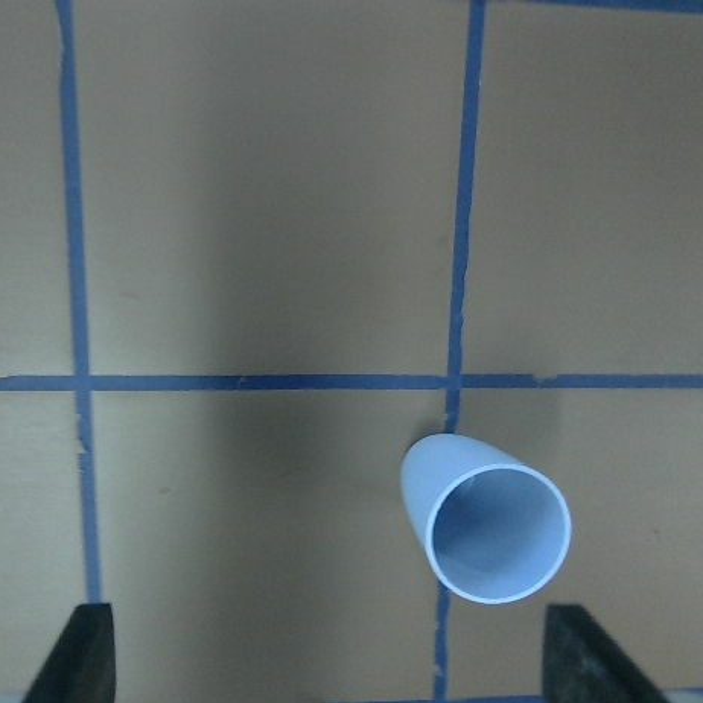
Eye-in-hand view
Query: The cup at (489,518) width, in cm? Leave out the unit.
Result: 7.6
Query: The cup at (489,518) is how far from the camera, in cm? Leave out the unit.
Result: 44.9
